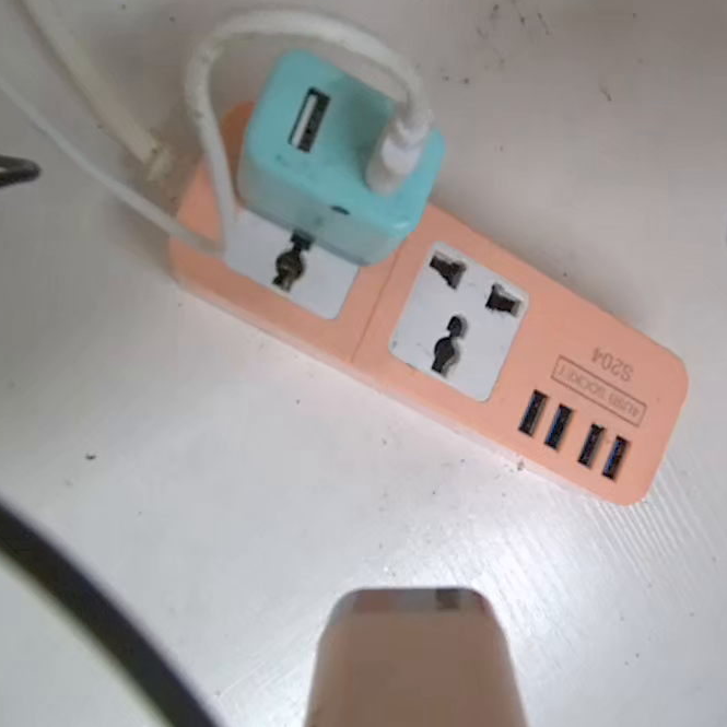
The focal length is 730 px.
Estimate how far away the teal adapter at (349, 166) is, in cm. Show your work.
Physical span ~ 3.9 cm
Edge pixels: (252, 117), (425, 205)
Span in the image = sqrt((425 - 252)**2 + (205 - 117)**2) = 194 px
Depth = focal length * physical span / span in the image = 730 * 3.9 / 194 = 14.7 cm
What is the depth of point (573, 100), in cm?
24.8
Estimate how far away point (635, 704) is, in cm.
26.7
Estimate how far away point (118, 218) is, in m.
0.211
